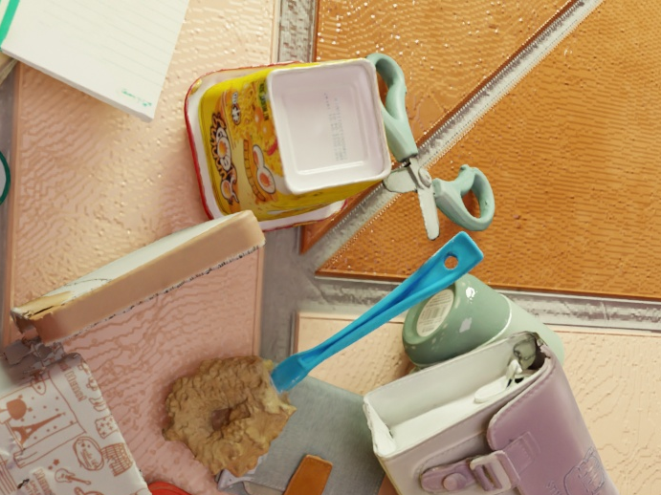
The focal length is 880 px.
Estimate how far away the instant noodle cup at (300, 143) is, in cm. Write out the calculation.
Edge pixels: (190, 143), (388, 144)
True size across the view ≈ 13.3 cm
Size in pixels = √((388 - 190)² + (144 - 143)²) = 198 px
Distance = focal length · true size / size in pixels = 880 · 13.3 / 198 = 59.1 cm
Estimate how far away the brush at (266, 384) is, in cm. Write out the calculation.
Edge pixels: (205, 467), (462, 233)
True size across the view ≈ 24.1 cm
Size in pixels = √((462 - 205)² + (467 - 233)²) = 348 px
Distance = focal length · true size / size in pixels = 880 · 24.1 / 348 = 60.9 cm
